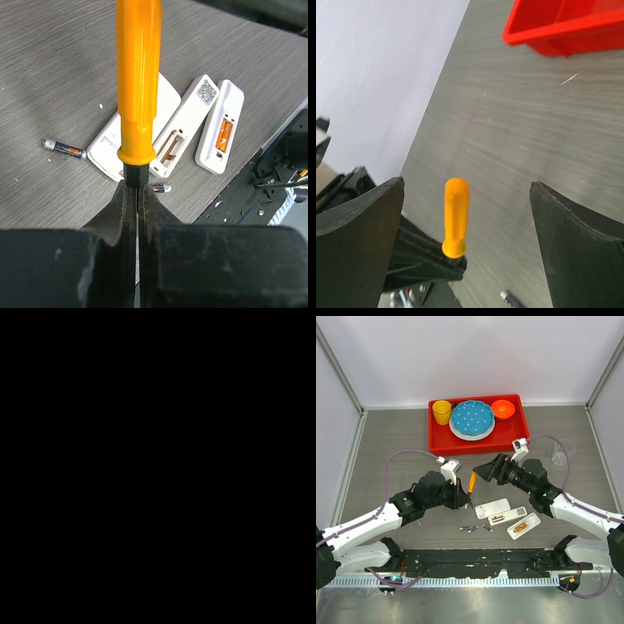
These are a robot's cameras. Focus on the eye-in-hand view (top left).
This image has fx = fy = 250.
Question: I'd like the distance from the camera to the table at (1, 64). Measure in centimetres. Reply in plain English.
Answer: It's about 22.3 cm away.

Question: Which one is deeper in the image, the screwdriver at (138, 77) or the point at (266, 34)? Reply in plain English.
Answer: The point at (266, 34).

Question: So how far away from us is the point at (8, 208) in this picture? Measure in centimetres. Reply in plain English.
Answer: The point at (8, 208) sits about 22.1 cm away.

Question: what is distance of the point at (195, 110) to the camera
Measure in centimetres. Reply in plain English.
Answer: That's 32.0 cm.

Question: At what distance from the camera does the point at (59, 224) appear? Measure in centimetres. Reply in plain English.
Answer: 24.4 cm from the camera.

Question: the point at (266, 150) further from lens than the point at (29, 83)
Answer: Yep.

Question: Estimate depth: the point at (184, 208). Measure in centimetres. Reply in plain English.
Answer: Looks like 33.0 cm.

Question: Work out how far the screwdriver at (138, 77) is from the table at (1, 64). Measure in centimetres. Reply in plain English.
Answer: Looks like 19.1 cm.

